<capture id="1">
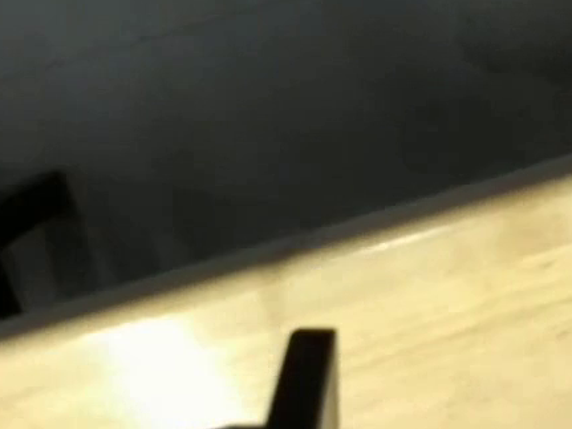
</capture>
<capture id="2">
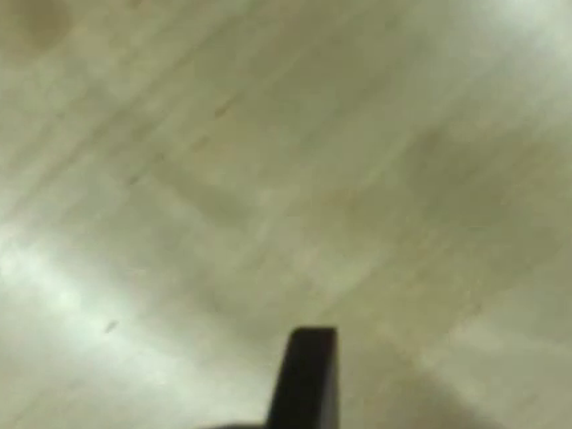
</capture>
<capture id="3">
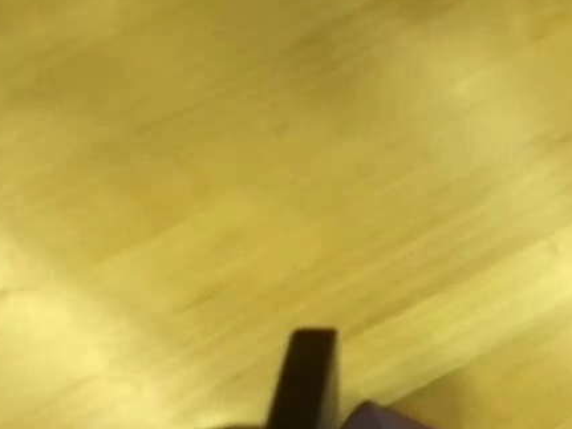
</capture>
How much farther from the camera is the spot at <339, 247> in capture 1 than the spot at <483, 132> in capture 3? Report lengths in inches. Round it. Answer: 4 inches.
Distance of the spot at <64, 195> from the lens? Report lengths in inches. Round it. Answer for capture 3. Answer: 9 inches.
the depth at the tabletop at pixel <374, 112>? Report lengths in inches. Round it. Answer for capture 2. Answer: 8 inches.
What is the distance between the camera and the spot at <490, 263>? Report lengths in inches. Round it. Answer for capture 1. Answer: 13 inches.
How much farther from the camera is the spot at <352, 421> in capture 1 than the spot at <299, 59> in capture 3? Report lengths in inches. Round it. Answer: 5 inches.
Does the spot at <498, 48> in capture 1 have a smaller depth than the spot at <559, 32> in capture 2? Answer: No.
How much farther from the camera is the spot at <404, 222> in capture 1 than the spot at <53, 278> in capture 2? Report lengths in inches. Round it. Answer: 5 inches.
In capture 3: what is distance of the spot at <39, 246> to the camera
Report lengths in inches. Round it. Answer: 9 inches.
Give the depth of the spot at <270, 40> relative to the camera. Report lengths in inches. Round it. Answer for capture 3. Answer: 8 inches.
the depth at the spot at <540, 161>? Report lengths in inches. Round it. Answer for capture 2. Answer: 9 inches.
